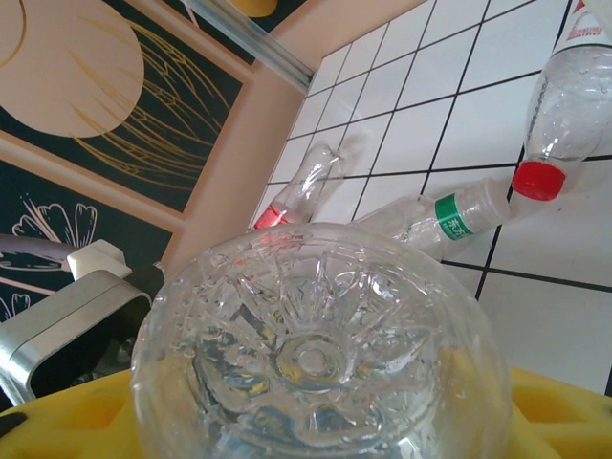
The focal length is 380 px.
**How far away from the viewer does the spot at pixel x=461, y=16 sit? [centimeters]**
48.3 cm.

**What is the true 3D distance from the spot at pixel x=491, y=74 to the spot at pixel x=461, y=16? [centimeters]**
13.6 cm.

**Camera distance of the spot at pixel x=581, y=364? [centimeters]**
23.9 cm.

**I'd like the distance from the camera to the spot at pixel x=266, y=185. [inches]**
30.1 in.

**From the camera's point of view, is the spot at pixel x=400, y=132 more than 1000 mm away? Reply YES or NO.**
NO.

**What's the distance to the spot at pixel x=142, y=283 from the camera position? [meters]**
0.144 m.

